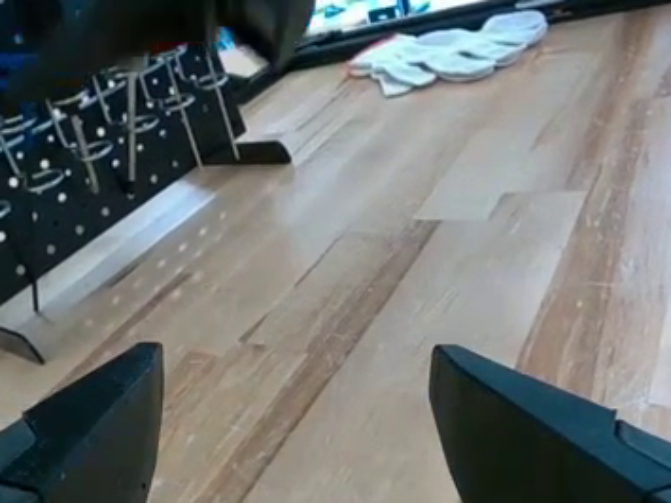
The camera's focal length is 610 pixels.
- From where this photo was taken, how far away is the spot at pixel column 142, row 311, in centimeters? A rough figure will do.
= 36
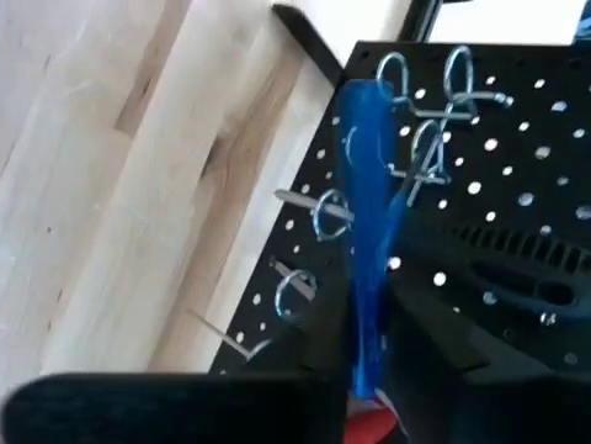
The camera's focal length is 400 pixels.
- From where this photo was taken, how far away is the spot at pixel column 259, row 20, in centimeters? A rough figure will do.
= 24
